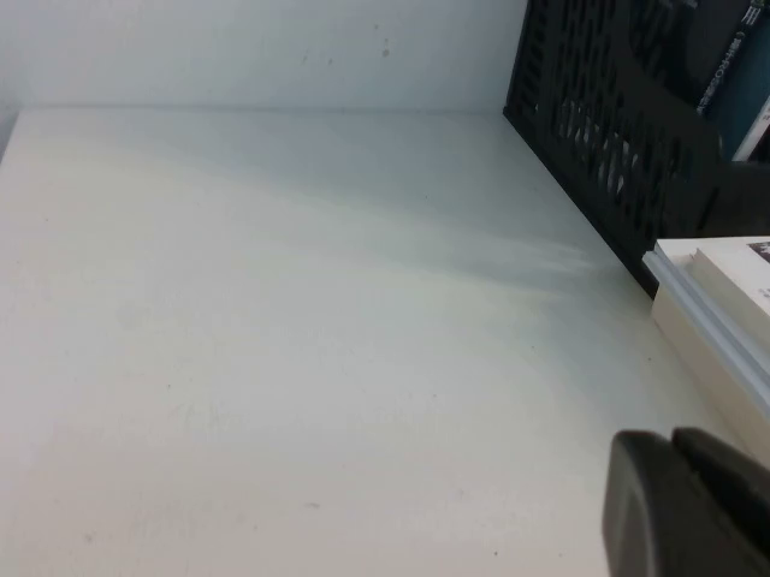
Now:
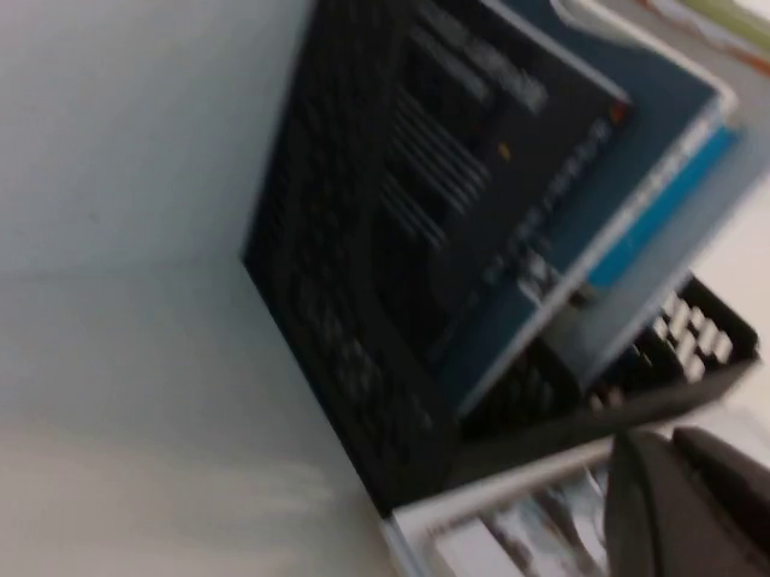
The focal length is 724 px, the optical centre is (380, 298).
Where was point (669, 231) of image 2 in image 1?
out of view
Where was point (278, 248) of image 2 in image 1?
[540, 85]
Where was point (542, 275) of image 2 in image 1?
out of view
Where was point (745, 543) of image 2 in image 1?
on the gripper
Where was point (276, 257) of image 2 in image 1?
[537, 95]
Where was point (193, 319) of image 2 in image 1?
[461, 153]
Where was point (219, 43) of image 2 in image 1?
out of view
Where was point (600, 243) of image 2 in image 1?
out of view
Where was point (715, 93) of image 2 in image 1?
out of view
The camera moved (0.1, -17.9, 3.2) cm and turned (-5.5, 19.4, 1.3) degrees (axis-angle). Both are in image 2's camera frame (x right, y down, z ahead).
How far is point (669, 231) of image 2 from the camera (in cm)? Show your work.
Same point in image 1: out of view, so can't triangulate
Depth by eye ≈ 39.9 cm
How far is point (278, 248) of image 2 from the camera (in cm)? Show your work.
Same point in image 1: (540, 85)
Lens distortion: small
Without the rotation = (540, 85) rotated by (5.5, -19.4, -1.3) degrees = (287, 10)
Disparity in y = 10 - 248 = -238 px
Pixels from centre = 10 - 298 = -288 px
Depth = (focal length · move down - pixels from centre · move ahead) / disparity = (724 · (-17.9) - (-288) · 3.2) / (-238) = (-12959.6 - (-921.6)) / (-238) = -12038 / (-238) = 50.6 cm
